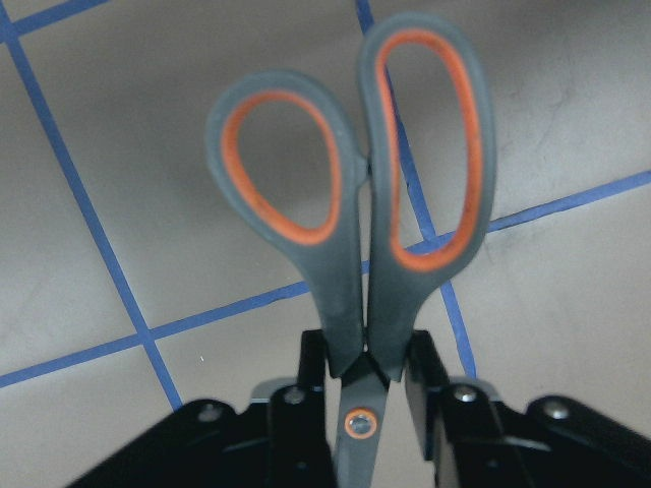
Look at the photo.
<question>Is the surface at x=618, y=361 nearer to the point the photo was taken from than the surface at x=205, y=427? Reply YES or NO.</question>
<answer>NO</answer>
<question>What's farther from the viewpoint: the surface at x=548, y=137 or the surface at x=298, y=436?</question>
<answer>surface at x=548, y=137</answer>
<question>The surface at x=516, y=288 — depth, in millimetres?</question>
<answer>364</answer>
